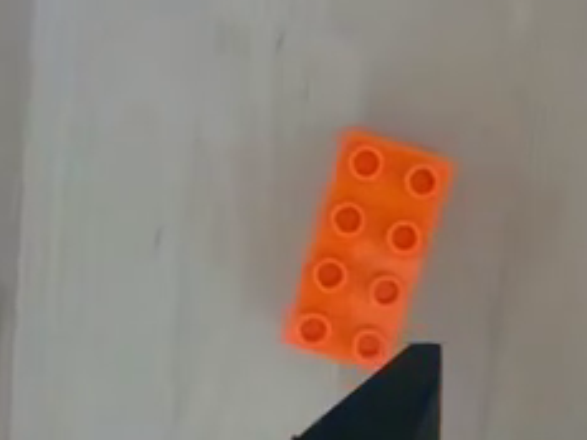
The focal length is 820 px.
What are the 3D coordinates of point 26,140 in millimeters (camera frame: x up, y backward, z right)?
(23, -252, -74)

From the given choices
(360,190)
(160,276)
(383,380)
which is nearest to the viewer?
(383,380)

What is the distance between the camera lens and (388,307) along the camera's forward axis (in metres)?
0.23

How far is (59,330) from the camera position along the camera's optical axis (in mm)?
258

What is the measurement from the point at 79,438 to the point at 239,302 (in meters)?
0.06

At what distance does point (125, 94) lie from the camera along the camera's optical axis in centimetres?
24.9

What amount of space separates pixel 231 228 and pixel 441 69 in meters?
0.08

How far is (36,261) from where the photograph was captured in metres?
0.26

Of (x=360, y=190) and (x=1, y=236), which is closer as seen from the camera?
(x=360, y=190)

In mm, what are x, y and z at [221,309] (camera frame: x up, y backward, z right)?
(-27, -256, -21)

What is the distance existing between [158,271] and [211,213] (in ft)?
0.08

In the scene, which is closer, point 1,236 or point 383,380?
point 383,380

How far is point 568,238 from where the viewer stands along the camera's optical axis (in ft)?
0.81

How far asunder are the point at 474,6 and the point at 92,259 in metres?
0.14

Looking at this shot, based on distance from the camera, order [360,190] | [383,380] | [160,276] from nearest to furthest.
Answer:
1. [383,380]
2. [360,190]
3. [160,276]

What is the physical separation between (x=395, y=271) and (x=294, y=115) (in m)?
0.06

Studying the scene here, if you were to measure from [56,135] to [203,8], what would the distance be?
0.06m

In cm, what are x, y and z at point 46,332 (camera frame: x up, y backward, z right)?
(-3.4, -25.9, -7.1)

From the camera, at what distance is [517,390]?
255mm

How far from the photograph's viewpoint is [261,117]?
0.25 m

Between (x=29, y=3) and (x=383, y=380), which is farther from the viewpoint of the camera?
(x=29, y=3)

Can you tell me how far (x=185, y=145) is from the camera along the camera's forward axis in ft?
0.82

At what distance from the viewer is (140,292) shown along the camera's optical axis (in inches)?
10.08
